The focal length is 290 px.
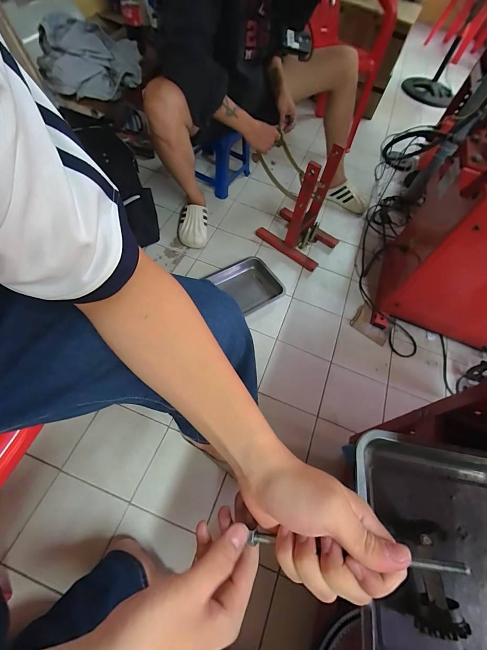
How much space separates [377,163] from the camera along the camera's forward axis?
1489 millimetres

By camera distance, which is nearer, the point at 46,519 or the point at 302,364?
the point at 46,519

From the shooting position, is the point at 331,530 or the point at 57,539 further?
the point at 57,539

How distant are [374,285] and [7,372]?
113.5 centimetres

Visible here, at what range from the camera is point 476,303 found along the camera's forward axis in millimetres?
907

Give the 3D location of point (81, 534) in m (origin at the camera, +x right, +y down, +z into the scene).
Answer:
(-0.378, 0.489, 0.686)

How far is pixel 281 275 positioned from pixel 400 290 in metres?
0.410

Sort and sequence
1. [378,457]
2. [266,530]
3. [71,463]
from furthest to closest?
[71,463] > [378,457] > [266,530]

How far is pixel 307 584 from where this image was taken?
0.724 ft

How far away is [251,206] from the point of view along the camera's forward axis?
1.310 m

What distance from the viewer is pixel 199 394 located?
280 mm

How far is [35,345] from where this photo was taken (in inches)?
13.73

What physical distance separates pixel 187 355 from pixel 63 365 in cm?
19.0

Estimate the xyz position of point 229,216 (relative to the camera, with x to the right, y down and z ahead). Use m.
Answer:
(-0.062, -0.480, 1.305)

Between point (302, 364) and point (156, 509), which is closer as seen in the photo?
point (156, 509)

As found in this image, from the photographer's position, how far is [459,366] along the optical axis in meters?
0.990

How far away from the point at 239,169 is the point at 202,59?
66.6 centimetres

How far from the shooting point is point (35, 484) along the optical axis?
0.722 meters

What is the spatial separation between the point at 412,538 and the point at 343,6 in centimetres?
176.9

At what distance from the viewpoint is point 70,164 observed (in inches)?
9.10

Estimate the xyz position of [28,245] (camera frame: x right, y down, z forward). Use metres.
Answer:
(-0.159, -0.058, 0.218)

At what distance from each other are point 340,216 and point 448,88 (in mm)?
1371

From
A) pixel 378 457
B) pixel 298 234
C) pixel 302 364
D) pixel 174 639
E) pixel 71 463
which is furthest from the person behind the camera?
pixel 298 234
